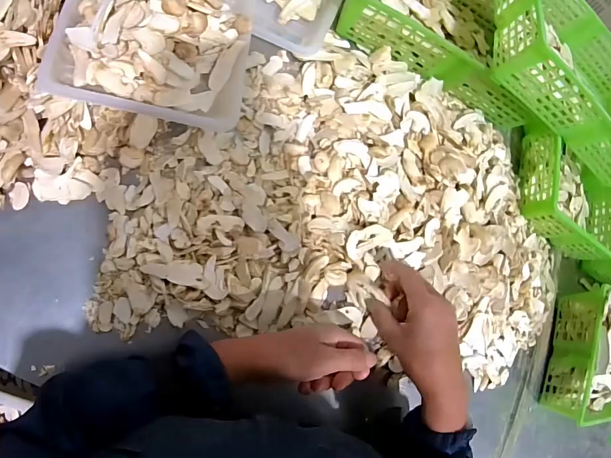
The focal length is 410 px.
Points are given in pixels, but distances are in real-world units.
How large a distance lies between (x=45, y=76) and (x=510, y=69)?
0.51m

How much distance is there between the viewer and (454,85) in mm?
535

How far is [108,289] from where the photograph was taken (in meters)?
0.37

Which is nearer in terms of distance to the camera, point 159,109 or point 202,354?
point 202,354

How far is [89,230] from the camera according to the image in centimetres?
37.6

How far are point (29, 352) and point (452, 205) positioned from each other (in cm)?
51.1

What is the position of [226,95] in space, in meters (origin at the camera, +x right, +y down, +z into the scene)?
(-0.081, -0.140, 0.404)

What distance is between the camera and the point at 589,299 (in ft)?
1.70

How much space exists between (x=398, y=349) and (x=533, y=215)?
1.012ft

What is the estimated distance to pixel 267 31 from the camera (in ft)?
1.58

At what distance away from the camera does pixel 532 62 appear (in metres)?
0.38

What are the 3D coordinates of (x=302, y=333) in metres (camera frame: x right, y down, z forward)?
(-0.002, 0.093, 0.354)

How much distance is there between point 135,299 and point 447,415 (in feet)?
1.09

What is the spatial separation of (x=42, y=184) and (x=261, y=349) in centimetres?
27.9

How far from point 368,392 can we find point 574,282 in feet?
1.47

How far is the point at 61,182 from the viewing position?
1.185 ft

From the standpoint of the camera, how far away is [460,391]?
0.37 m

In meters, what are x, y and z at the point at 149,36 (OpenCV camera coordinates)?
(-0.141, -0.181, 0.329)

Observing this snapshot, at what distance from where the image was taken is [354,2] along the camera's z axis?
43.7cm

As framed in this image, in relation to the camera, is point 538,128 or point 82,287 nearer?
point 82,287

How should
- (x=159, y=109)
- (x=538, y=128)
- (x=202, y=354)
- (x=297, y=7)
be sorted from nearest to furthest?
1. (x=202, y=354)
2. (x=159, y=109)
3. (x=297, y=7)
4. (x=538, y=128)

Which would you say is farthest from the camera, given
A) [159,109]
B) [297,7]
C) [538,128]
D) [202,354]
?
[538,128]
